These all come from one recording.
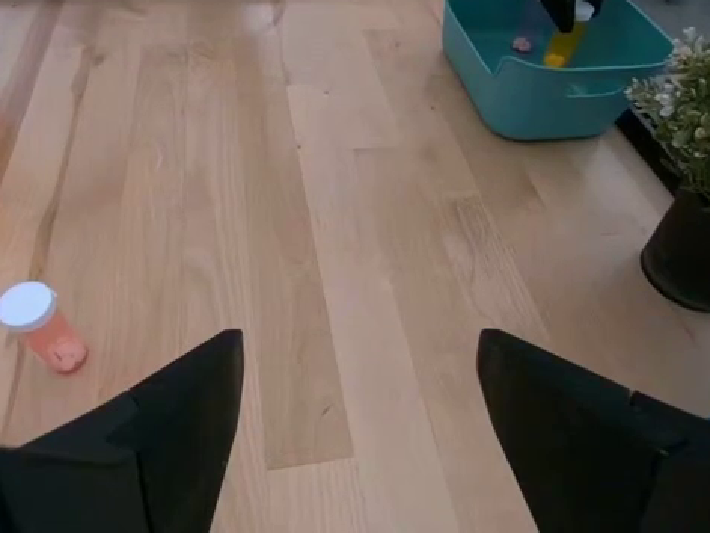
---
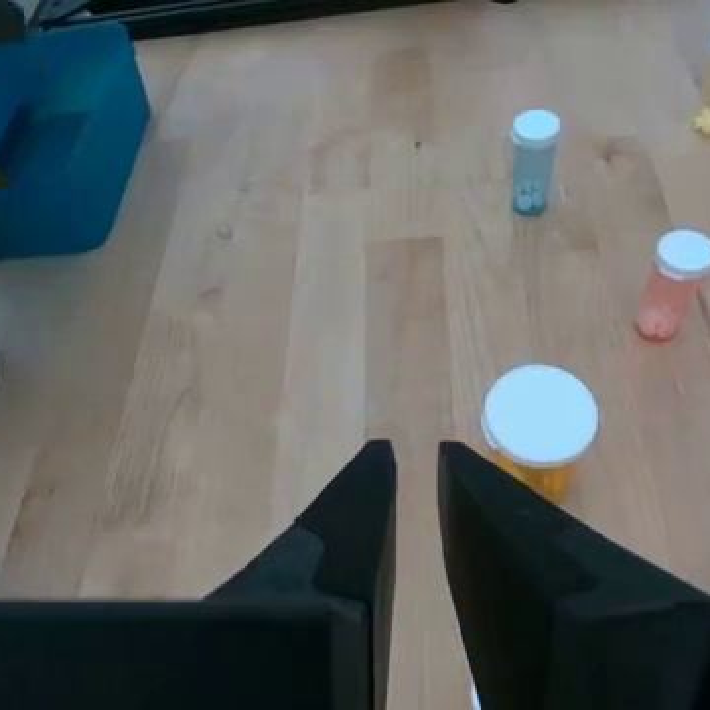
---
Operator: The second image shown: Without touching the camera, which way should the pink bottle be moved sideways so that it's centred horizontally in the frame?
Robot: Left
